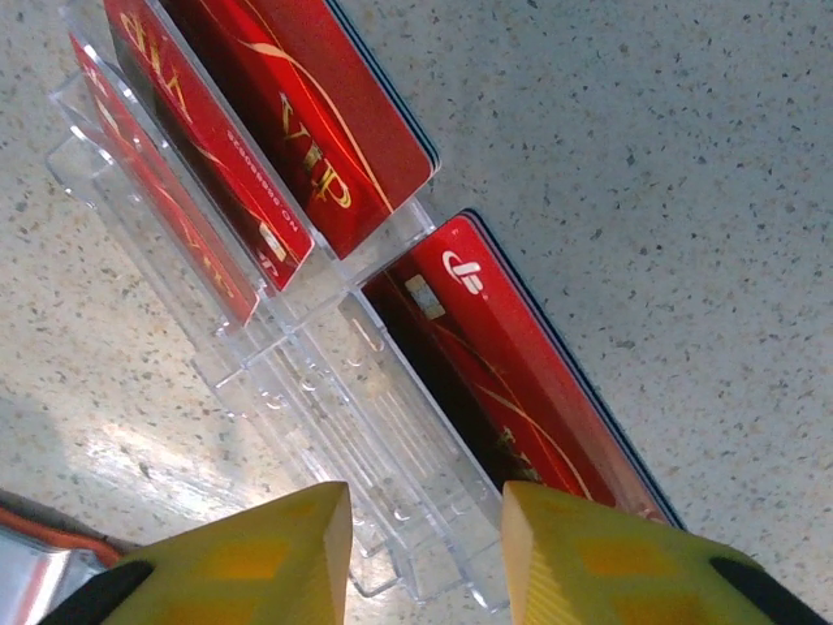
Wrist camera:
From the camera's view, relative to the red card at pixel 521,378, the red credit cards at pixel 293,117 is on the left.
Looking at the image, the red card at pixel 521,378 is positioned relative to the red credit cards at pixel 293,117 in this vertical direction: down.
